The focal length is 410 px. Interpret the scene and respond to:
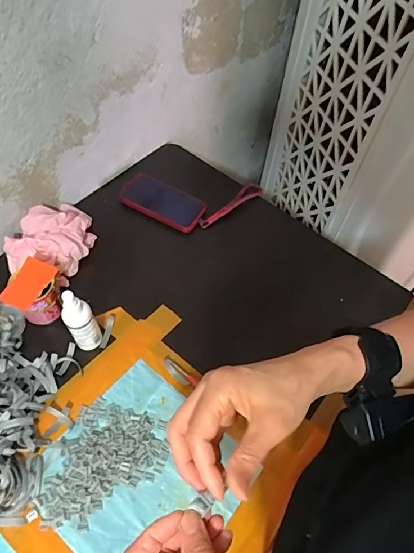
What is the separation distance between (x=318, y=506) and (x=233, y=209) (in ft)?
1.707

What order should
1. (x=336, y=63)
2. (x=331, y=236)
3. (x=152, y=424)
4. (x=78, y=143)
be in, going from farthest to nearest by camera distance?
(x=331, y=236), (x=336, y=63), (x=78, y=143), (x=152, y=424)

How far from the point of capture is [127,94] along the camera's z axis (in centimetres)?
72.9

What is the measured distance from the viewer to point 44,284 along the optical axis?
0.598 meters

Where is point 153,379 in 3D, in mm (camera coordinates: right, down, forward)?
(-77, 150, 598)

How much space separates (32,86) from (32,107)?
3.1cm

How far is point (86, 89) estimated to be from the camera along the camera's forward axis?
653 millimetres

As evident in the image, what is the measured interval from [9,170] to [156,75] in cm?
32.0

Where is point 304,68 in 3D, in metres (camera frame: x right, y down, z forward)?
(0.212, -0.451, 0.892)

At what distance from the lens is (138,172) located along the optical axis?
2.694ft

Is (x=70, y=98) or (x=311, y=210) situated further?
(x=311, y=210)

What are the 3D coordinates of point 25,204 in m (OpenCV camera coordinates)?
(-0.306, -0.122, 0.692)

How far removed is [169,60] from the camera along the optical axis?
759 millimetres

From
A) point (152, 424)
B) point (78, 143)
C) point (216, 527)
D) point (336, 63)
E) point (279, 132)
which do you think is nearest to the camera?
point (216, 527)

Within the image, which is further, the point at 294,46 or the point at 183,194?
the point at 294,46

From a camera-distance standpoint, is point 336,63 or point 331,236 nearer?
point 336,63

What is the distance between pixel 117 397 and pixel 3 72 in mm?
461

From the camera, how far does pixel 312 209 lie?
1001 mm

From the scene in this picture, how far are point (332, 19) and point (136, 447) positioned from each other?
79.8 centimetres

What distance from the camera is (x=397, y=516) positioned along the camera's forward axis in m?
0.289

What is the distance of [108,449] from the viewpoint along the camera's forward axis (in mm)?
532

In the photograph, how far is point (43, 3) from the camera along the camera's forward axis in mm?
523

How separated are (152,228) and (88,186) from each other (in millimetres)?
149
